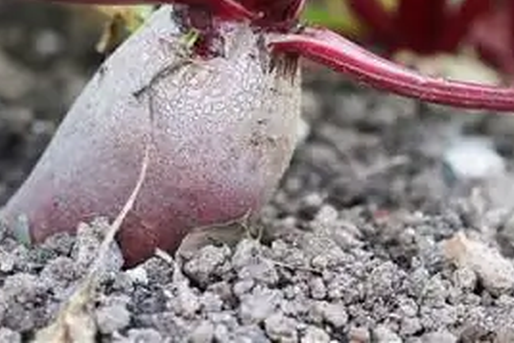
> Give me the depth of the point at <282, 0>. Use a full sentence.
Looking through the camera, the point at <282, 0> is about 53.8 centimetres away.
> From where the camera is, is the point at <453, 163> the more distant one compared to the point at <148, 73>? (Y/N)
Y.
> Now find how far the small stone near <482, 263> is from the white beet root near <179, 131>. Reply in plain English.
Straight-line distance, the white beet root near <179, 131> to the small stone near <482, 263>: 7.8 centimetres.
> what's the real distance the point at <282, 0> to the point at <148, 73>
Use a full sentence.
A straight line from the point at <282, 0> to the point at <148, 73> would be 3.5 centimetres long.
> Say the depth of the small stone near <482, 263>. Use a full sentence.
Seen from the camera, the small stone near <482, 263> lies at a depth of 54.6 centimetres.
